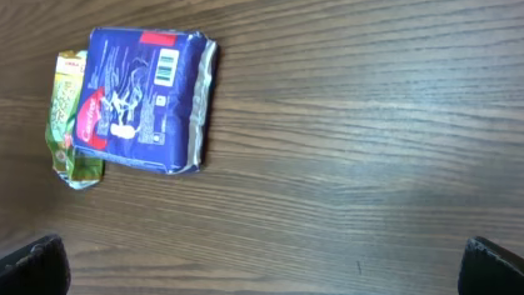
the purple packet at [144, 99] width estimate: 4.9 in
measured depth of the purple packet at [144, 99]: 14.5 in
